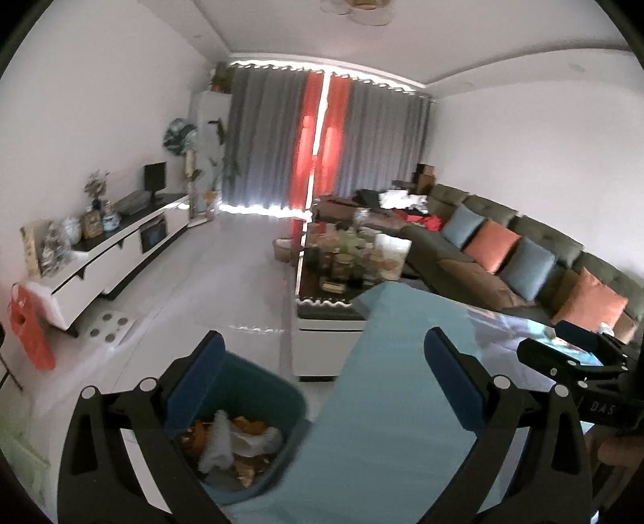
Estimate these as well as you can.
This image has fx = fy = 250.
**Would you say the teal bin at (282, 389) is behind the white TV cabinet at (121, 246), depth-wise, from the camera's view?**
no

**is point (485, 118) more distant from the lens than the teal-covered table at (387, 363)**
yes

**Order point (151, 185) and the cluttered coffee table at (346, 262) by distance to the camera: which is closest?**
cluttered coffee table at (346, 262)

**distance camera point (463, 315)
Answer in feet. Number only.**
1.4

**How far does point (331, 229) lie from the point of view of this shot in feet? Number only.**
5.6

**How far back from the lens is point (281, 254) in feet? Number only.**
7.4

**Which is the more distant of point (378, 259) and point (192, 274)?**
point (192, 274)

